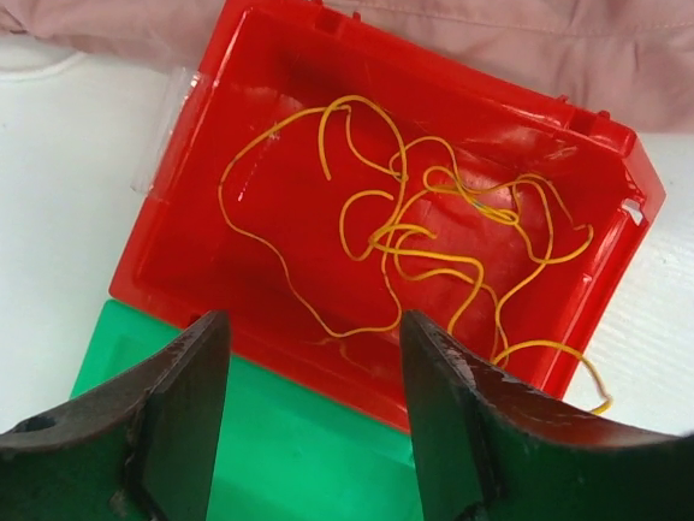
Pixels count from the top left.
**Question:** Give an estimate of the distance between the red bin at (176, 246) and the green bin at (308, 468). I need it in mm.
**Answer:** 137 mm

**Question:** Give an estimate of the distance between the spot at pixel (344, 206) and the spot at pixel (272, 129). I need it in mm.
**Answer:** 49 mm

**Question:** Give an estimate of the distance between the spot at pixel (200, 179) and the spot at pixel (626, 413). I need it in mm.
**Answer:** 224 mm

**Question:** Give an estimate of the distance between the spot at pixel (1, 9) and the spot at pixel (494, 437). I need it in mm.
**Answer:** 251 mm

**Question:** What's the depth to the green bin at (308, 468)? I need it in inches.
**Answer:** 10.4 in

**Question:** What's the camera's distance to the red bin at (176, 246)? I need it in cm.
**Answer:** 19.6 cm

